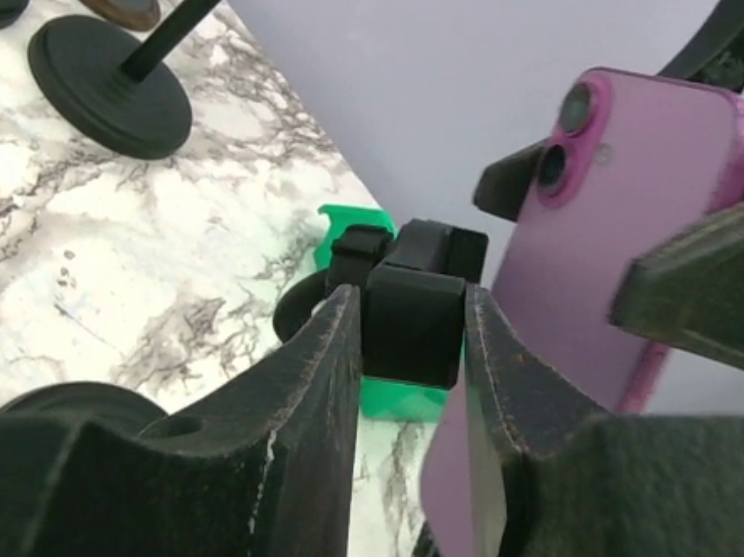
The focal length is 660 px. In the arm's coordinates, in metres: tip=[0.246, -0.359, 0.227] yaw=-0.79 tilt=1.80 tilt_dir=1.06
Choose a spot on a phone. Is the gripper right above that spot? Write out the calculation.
Phone: pixel (648, 152)
Where the gripper would land: (413, 302)
Gap right in the image ≈ 0.013 m
Gap up in the image ≈ 0.018 m
Image right, in the arm's axes = (cos(yaw), sin(yaw)) = (cos(-0.79), sin(-0.79)) = (0.704, -0.710)
Image up, in the arm's axes = (-sin(yaw), cos(yaw)) = (0.710, 0.704)
Move = gap right × image right + gap up × image up = 0.013 × (0.704, -0.710) + 0.018 × (0.710, 0.704) = (0.022, 0.003) m
Goal = tip + move = (0.246, -0.359) + (0.022, 0.003) = (0.268, -0.356) m
Length of the move = √(0.022² + 0.003²) = 0.022 m
Lined up (within 0.02 m)? 0.022 ≥ 0.02, so no
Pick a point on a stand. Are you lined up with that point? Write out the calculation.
Stand: pixel (113, 88)
Where the gripper would land: (413, 302)
Gap right in the image ≈ -0.100 m
Gap up in the image ≈ 0.289 m
Image right, in the arm's axes = (cos(yaw), sin(yaw)) = (cos(-0.79), sin(-0.79)) = (0.704, -0.710)
Image up, in the arm's axes = (-sin(yaw), cos(yaw)) = (0.710, 0.704)
Move = gap right × image right + gap up × image up = -0.100 × (0.704, -0.710) + 0.289 × (0.710, 0.704) = (0.135, 0.274) m
Goal = tip + move = (0.246, -0.359) + (0.135, 0.274) = (0.381, -0.085) m
Length of the move = √(0.135² + 0.274²) = 0.305 m
Lined up (within 0.02 m)? 0.305 ≥ 0.02, so no
